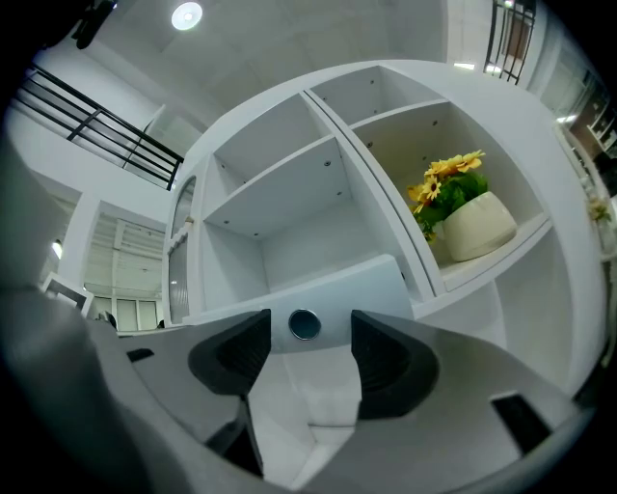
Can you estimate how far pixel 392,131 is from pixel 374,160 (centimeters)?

approx. 14.7 centimetres

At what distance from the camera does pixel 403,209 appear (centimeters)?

approx. 17.2 centimetres

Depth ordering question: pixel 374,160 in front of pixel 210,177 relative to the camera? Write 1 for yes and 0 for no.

1

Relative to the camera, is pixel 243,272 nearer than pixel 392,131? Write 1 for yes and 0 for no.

0

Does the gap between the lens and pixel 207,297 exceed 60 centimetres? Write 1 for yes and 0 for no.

0

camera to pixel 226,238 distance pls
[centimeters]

approx. 41.3 centimetres

